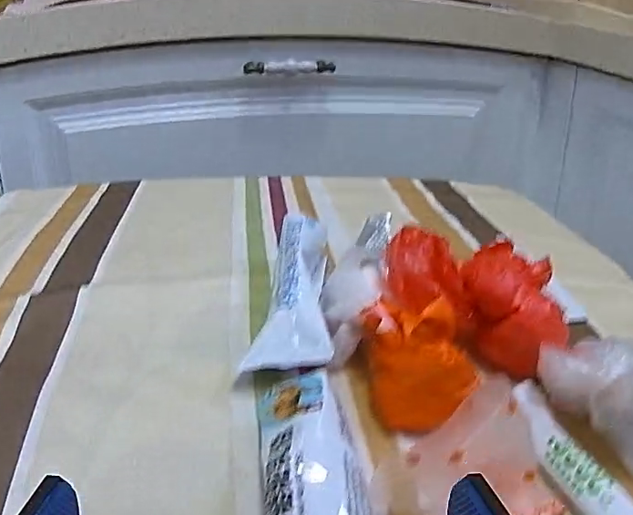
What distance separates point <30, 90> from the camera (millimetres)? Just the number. 620
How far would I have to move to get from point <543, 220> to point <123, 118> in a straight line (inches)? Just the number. 20.0
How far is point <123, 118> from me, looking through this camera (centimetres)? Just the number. 67.5
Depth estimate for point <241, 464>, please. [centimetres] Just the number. 19.3
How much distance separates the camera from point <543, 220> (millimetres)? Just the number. 452
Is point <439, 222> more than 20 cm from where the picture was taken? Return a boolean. True
